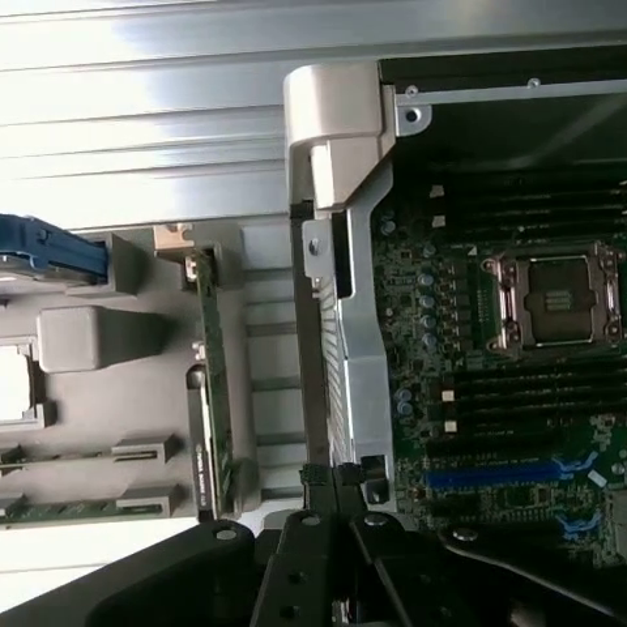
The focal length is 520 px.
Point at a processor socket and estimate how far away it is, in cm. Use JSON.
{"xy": [557, 293], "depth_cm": 35.4}
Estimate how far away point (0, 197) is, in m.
0.370
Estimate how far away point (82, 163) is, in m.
0.371
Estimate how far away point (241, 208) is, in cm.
37.1
